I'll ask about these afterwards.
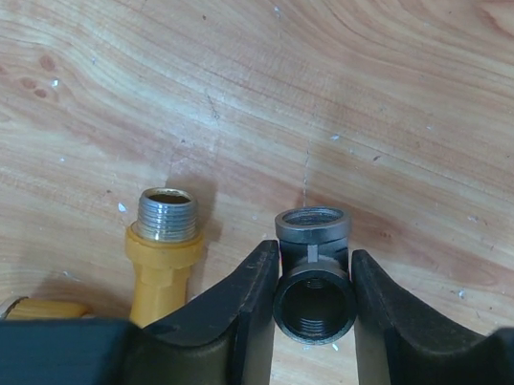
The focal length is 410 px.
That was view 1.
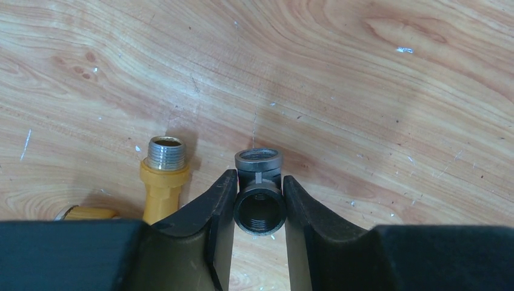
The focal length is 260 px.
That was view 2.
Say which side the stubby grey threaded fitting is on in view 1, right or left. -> left
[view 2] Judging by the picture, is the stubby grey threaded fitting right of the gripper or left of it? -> left
